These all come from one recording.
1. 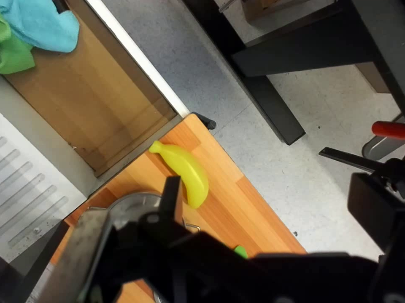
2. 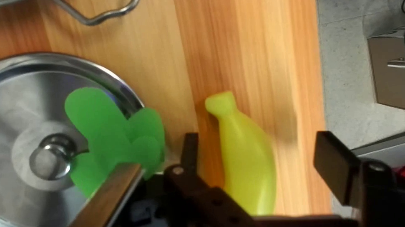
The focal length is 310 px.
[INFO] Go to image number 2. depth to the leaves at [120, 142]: 14.4 cm
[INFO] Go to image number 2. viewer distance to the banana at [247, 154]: 15.8 cm
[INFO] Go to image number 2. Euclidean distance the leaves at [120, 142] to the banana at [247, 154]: 6.4 cm
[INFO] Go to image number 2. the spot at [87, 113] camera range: 14.3 cm
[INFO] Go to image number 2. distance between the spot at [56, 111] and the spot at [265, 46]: 11.3 cm
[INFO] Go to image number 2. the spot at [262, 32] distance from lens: 16.7 cm
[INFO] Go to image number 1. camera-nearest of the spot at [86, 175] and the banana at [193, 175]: The banana at [193, 175]
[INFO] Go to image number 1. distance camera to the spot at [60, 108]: 43.1 cm
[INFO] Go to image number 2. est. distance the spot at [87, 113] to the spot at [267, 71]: 9.9 cm
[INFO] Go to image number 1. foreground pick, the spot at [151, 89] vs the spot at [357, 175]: The spot at [357, 175]
